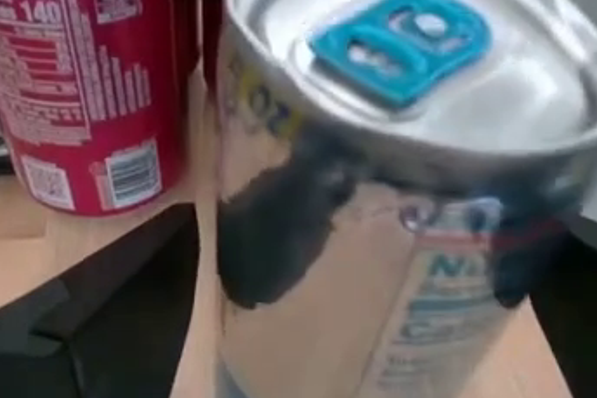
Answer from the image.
### In a horizontally flipped copy of this photo, which side of the silver can located at [401, 160] would the red Coke can located at [63, 21] be on: left or right?
[A] right
[B] left
A

### Shove the silver can located at [401, 160] away from the red Coke can located at [63, 21]: does it go left or right in this picture?
[A] right
[B] left
A

### First claim: the silver can located at [401, 160] is closer to the camera than the red Coke can located at [63, 21]. Second claim: the red Coke can located at [63, 21] is closer to the camera than the silver can located at [401, 160]. Which should be rejected, the first claim or the second claim?
[A] the first claim
[B] the second claim
B

### Taking image rows numbered from the bottom, is the row of the red Coke can located at [63, 21] minus the row of the silver can located at [401, 160] positive or negative?
[A] positive
[B] negative
A

